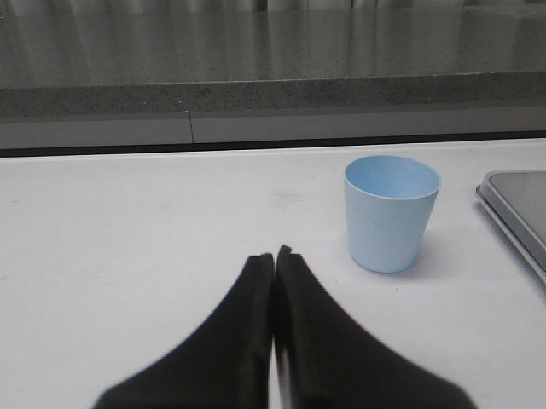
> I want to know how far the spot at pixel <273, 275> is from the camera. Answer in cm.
11.5 cm
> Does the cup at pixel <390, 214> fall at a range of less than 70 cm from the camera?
yes
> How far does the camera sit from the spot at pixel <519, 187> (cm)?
40.3 cm
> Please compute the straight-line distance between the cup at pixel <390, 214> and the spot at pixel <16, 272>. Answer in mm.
322 mm
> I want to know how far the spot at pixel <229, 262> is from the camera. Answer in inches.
14.7 in
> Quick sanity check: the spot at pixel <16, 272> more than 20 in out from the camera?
no
